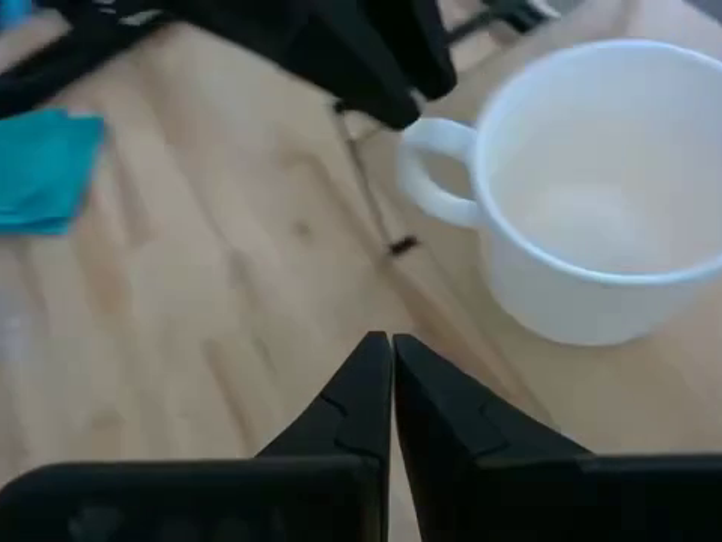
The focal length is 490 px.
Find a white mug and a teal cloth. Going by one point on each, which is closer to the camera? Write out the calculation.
White mug: at (575, 140), depth ≈ 18.4 cm
Teal cloth: at (33, 149), depth ≈ 55.0 cm
Comparison: 18.4 < 55.0
Closer: white mug
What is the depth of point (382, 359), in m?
0.089
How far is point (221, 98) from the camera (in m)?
0.535
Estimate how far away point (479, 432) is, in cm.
6.5
